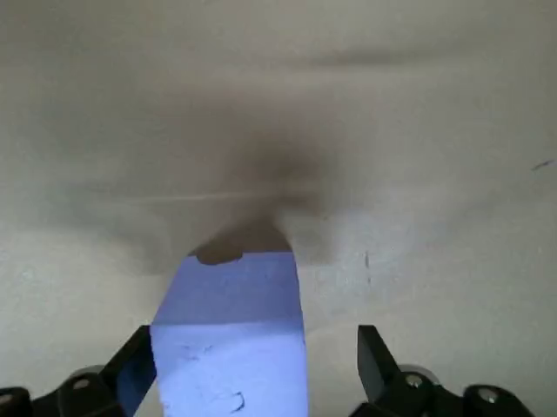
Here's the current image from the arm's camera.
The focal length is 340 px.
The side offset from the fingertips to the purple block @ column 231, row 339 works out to 0.9 cm left.
